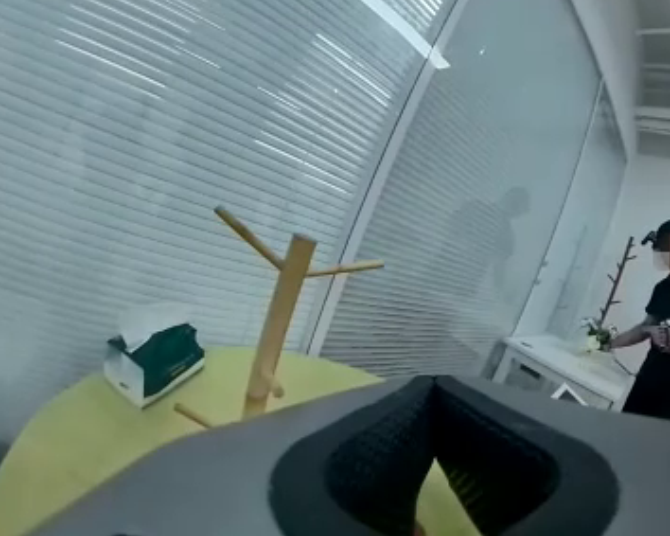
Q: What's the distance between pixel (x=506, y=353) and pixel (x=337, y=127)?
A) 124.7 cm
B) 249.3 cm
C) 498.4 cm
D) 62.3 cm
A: A
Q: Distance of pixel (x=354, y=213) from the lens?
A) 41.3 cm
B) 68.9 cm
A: B
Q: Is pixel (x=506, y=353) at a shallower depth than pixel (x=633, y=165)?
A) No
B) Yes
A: B
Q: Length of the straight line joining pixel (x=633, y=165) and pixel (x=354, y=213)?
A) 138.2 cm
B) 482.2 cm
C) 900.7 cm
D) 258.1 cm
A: D
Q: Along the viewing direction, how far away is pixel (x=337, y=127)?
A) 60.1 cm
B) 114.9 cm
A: A
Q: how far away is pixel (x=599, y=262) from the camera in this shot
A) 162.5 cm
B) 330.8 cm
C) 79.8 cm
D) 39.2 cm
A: A
